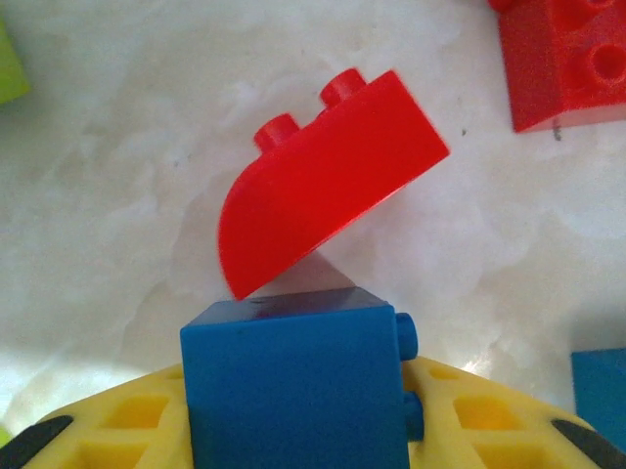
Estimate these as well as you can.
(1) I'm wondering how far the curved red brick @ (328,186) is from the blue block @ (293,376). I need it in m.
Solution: 0.035 meters.
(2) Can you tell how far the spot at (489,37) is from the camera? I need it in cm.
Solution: 10.3 centimeters.
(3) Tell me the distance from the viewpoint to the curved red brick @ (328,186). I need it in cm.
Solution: 6.8 centimeters.
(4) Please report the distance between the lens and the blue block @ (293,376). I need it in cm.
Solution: 7.0 centimeters.
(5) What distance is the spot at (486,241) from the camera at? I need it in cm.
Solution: 10.2 centimeters.
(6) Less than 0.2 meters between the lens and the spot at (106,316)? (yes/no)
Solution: Yes.
